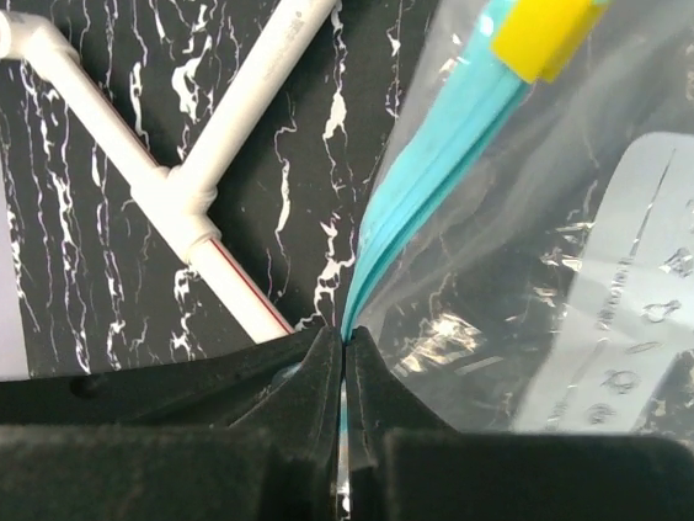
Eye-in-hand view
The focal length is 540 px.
Work out which of the surface at column 213, row 92 and the surface at column 99, row 394 is closer to the camera. Answer in a sentence.
The closer one is the surface at column 99, row 394.
what depth is the surface at column 626, row 255 at
Answer in a sentence.
It's about 0.259 m away.
Could you check if the surface at column 363, row 362 is closer to the camera than 0.06 m? Reply YES or NO.
NO
What is the distance between the camera and the surface at column 238, row 168? Answer in a sentence.
The depth is 0.369 m.
What's the distance from my viewpoint to the surface at column 160, row 64? Answer in a sentence.
I'd say 0.385 m.
What's the distance between the surface at column 626, row 255 and the surface at column 160, row 64? Tell me briefly.
roughly 0.329 m
please estimate depth for the surface at column 309, row 397
Answer in a sentence.
Its depth is about 0.093 m.
